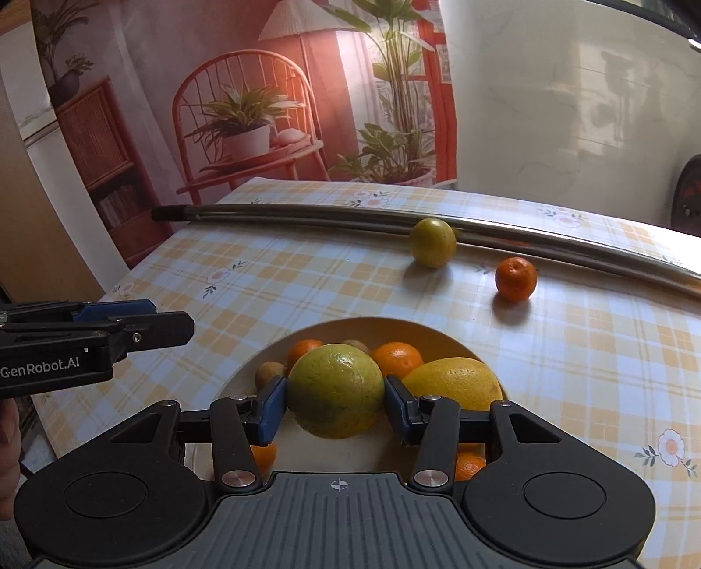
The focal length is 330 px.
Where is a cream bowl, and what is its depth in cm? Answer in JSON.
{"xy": [377, 326], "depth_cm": 24.0}
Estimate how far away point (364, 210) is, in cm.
37.3
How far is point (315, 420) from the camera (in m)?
0.131
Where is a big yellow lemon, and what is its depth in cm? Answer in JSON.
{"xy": [455, 380], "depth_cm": 15.9}
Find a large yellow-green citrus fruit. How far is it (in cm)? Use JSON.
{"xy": [334, 389], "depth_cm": 12.9}
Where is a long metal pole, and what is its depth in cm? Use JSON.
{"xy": [351, 216], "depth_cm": 37.9}
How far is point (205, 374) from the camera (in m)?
0.270
